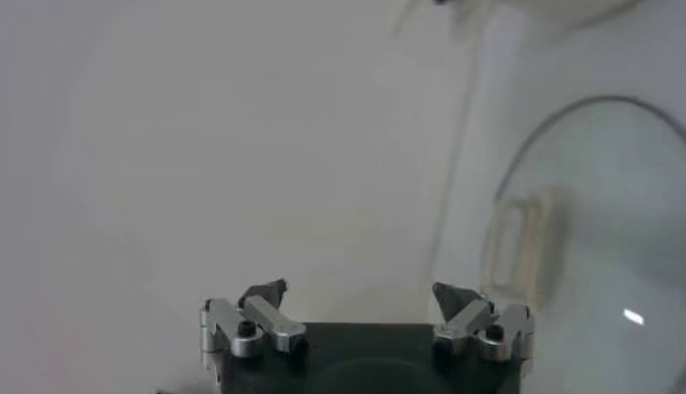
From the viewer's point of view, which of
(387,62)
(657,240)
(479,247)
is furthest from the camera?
(387,62)

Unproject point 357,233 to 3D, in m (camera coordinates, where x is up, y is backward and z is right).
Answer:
(-0.064, -0.666, 0.025)

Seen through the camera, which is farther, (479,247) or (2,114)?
(2,114)

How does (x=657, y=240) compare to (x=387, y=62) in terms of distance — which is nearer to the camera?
(x=657, y=240)

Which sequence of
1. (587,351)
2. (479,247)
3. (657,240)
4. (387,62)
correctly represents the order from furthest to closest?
1. (387,62)
2. (479,247)
3. (587,351)
4. (657,240)

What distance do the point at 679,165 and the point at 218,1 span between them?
653 millimetres

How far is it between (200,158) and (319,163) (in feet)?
0.680

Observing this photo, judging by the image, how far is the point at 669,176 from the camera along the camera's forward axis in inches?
9.83

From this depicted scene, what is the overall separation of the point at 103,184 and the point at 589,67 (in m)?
0.718

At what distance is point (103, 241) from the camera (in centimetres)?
66.5

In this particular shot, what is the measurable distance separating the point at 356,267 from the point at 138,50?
0.525m

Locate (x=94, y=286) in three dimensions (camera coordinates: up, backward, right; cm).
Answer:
(-16.1, -67.7, -44.9)

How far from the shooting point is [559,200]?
0.356 m

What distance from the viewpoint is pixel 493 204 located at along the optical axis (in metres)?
0.485

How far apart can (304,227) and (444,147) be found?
0.280 meters

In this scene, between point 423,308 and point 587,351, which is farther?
point 423,308

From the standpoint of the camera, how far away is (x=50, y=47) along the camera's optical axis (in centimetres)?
62.6

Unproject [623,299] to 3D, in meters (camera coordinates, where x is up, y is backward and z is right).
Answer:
(-0.076, -0.272, 0.206)

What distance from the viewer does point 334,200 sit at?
2.165 feet

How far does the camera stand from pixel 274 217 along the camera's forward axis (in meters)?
0.664

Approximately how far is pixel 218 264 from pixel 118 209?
0.199 m

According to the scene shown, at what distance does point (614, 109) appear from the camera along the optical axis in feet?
0.999

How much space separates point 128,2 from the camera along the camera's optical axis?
2.044ft
